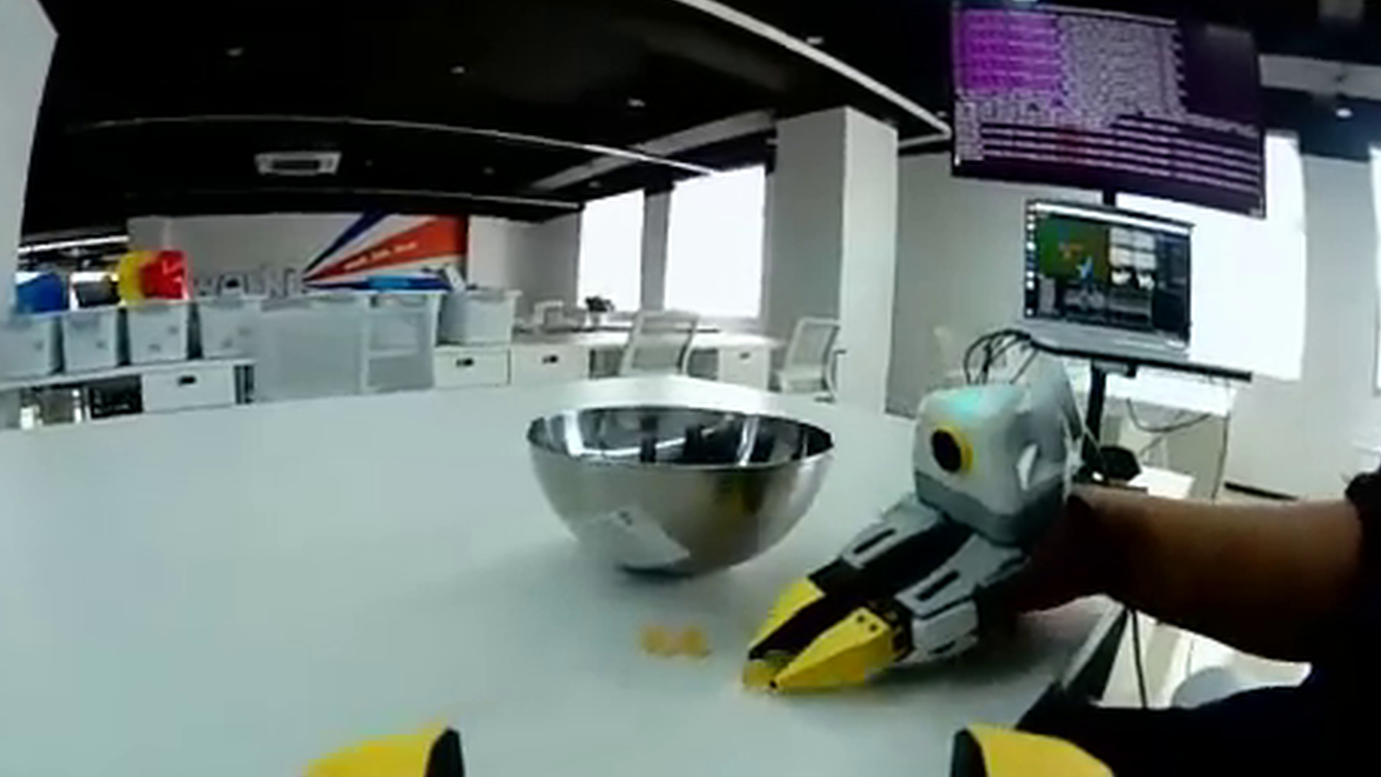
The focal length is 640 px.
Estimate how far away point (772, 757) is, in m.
0.229
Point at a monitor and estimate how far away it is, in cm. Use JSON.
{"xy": [1089, 101], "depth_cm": 86.5}
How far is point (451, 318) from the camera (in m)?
2.574
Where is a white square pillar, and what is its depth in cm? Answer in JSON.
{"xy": [832, 185], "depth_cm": 453.5}
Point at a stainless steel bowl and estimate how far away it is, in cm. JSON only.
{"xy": [666, 488], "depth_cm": 32.4}
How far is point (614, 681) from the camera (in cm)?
27.8
